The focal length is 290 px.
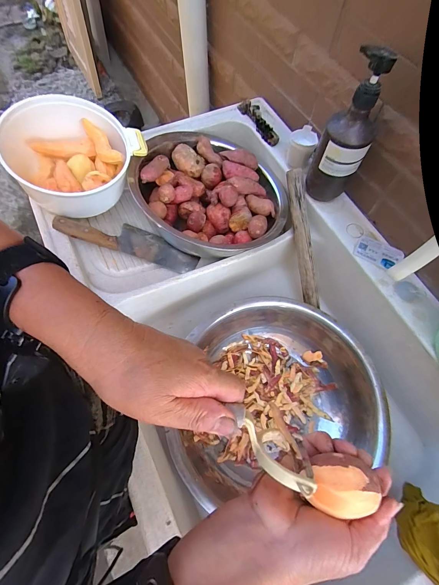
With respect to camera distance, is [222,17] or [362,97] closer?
[362,97]

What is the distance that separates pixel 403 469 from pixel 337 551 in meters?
0.519

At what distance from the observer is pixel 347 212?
0.603 m

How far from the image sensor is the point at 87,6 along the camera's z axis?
1.924m

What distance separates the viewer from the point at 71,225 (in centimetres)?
53.8

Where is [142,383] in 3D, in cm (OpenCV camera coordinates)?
(-4.9, 5.8, 18.2)

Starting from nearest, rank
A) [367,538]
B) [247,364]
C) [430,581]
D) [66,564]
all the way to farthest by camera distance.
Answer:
[66,564] < [367,538] < [430,581] < [247,364]

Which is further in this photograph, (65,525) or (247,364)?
(247,364)

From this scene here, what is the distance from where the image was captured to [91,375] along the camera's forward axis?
18.5 centimetres

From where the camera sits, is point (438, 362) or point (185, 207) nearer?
point (438, 362)

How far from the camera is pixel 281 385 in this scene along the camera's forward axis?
0.649 metres

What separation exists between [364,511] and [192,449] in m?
0.424

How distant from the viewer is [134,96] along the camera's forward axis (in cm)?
192.5

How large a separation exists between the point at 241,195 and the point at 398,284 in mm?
371

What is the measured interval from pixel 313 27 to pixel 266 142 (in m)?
0.229

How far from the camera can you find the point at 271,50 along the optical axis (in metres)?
0.666

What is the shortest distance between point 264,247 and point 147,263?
0.845 ft

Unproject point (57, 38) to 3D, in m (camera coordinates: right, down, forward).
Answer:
(-1.166, -1.831, 2.066)

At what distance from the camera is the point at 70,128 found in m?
0.584

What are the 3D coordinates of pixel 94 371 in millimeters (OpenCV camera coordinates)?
(-80, 51, 184)

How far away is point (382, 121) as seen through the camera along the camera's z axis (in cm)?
48.1

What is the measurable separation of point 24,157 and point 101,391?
59.5cm

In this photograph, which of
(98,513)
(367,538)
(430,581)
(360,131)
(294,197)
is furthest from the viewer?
(294,197)
